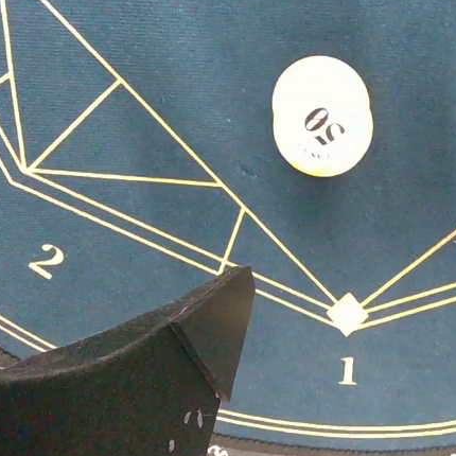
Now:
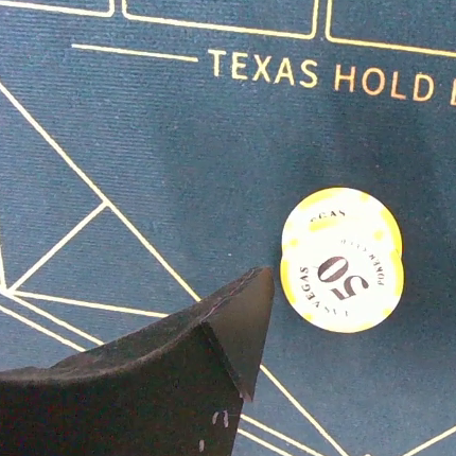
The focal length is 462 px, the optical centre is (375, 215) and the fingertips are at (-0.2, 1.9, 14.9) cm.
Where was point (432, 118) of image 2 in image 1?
out of view
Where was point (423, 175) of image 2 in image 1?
[382, 43]
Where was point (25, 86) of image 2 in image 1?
out of view
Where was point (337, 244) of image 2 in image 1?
[319, 98]
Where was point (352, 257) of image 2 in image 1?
[331, 108]
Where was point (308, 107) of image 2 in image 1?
out of view
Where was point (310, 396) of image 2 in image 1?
[299, 243]
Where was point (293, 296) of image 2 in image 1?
[284, 148]
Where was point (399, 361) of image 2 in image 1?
[370, 204]
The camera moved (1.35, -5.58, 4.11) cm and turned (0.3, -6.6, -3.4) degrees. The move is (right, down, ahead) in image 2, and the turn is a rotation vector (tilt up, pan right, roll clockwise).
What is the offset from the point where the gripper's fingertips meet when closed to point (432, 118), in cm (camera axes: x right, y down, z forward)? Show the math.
In image 1: out of view, so can't triangulate
Depth by eye ≈ 14.0 cm
Right of the camera = (x - centre x) × depth / focal length = (432 - 375) × 14.0 / 462 = 1.7 cm
Down from the camera = (y - centre y) × depth / focal length = (118 - 215) × 14.0 / 462 = -2.9 cm
Offset = (right, down, depth) - fingertips = (1.7, -2.9, 14.0) - (-0.2, 1.9, 14.9) = (1.9, -4.8, -0.9) cm
Between the fingers? no
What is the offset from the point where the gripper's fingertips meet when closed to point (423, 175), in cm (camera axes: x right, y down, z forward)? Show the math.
In image 1: (382, 43)
Lens distortion: small
With the camera's turn undone = (382, 43) rotated by (-0.3, 6.6, 3.4) degrees = (446, 46)
Disparity in y = 46 - 175 = -129 px
Pixels from centre = 46 - 215 = -169 px
Depth = (focal length × move down - pixels from centre × move ahead) / disparity = (462 × (-5.58) - (-169) × 4.11) / (-129) = (-2577.96 - (-694.59)) / (-129) = -1883.37 / (-129) = 14.6 cm
Right of the camera = (x - centre x) × depth / focal length = (423 - 375) × 14.6 / 462 = 1.5 cm
Down from the camera = (y - centre y) × depth / focal length = (175 - 215) × 14.6 / 462 = -1.3 cm
Offset = (right, down, depth) - fingertips = (1.5, -1.3, 14.6) - (-0.2, 1.9, 14.9) = (1.7, -3.2, -0.3) cm
Between the fingers? no
